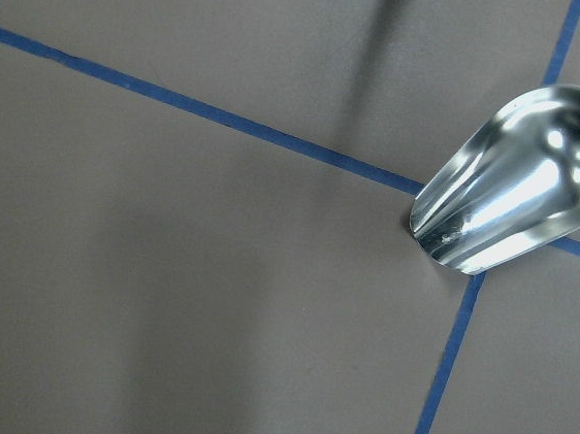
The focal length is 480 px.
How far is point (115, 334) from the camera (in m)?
0.342
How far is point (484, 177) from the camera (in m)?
0.328
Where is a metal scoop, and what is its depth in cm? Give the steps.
Position in the image: (547, 164)
Opposite edges: (502, 108), (565, 234)
Apparent size = √((565 − 502)² + (234 − 108)²) = 141 px
Physical size ≈ 9.5 cm
Distance = focal length × physical size / apparent size = 480 × 9.5 / 141 = 32.3 cm
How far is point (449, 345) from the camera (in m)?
0.349
